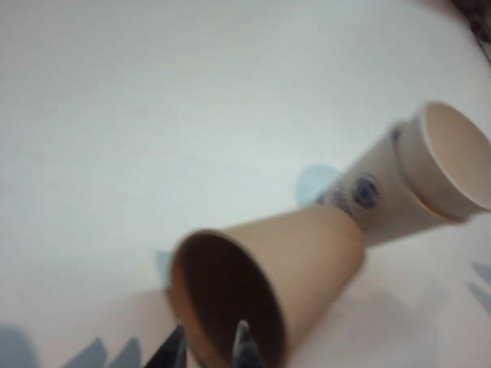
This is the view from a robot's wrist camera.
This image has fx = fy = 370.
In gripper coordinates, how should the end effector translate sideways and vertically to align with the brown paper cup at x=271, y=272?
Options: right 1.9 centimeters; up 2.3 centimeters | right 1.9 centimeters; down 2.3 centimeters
right 1.9 centimeters; down 2.3 centimeters
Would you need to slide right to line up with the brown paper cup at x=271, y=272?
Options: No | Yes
Yes
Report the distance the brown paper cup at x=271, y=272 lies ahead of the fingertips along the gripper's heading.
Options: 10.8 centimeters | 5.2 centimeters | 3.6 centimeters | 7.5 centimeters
5.2 centimeters
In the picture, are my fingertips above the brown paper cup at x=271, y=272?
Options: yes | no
no
